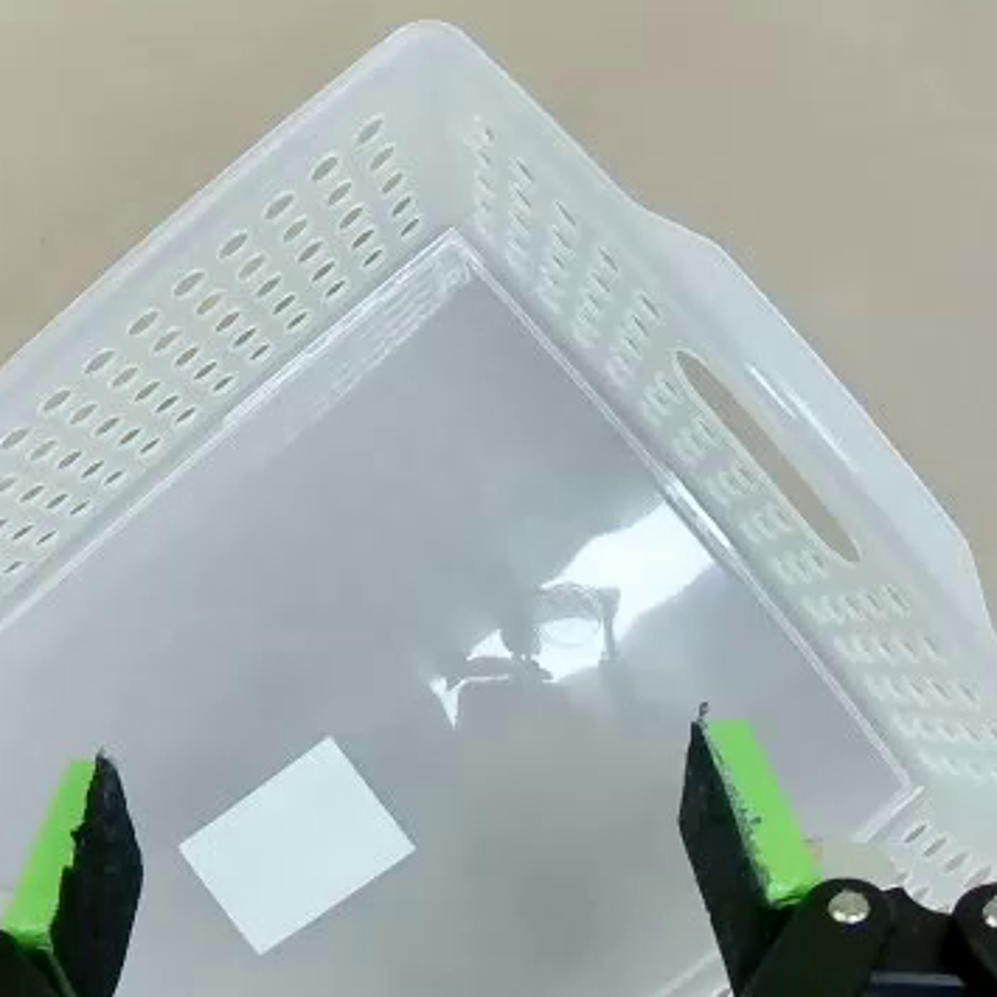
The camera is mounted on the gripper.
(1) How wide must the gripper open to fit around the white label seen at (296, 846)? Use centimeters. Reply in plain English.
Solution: Close to 3.6 centimeters.
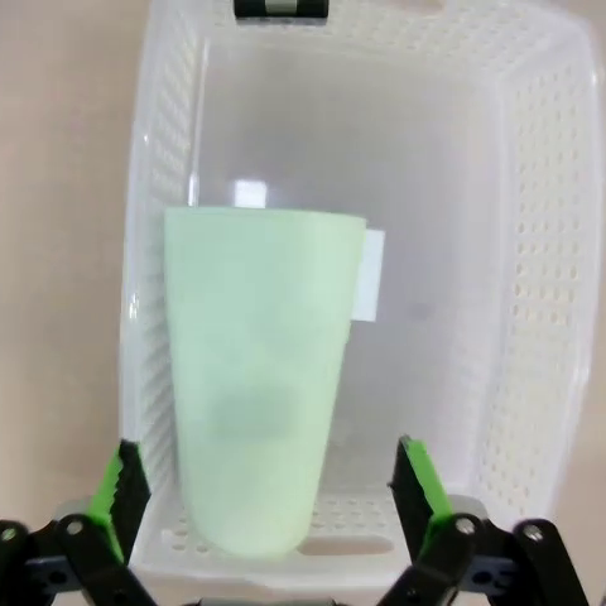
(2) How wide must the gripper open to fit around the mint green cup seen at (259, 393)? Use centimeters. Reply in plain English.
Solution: Close to 6.7 centimeters.
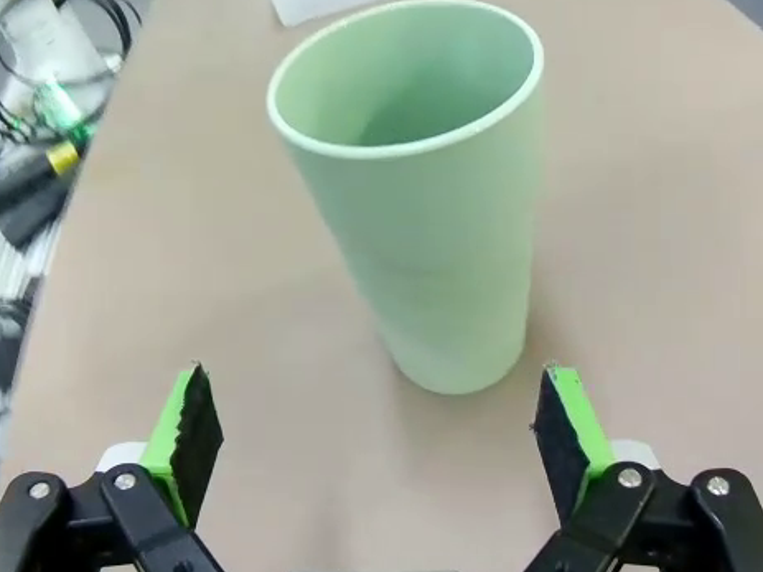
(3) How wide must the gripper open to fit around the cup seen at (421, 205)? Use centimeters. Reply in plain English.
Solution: Close to 7.5 centimeters.
